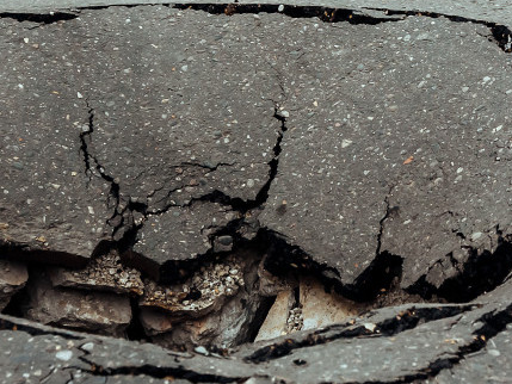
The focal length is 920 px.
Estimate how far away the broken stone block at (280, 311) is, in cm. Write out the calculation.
Edge pixels: (299, 285), (256, 341)
Actual size ~ 27.4 cm
Size in pixels = sqrt((299 - 256)**2 + (341 - 285)**2) = 71 px
Distance = focal length * actual size / size in pixels = 920 * 27.4 / 71 = 355.0 cm
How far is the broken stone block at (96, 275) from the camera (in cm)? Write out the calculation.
Edge pixels: (50, 272), (143, 283)
Actual size ~ 35.8 cm
Size in pixels = sqrt((143 - 50)**2 + (283 - 272)**2) = 94 px
Distance = focal length * actual size / size in pixels = 920 * 35.8 / 94 = 350.4 cm
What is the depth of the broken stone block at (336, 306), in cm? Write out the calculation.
Edge pixels: (301, 307), (368, 308)
Actual size ~ 25.7 cm
Size in pixels = sqrt((368 - 301)**2 + (308 - 307)**2) = 67 px
Distance = focal length * actual size / size in pixels = 920 * 25.7 / 67 = 352.9 cm
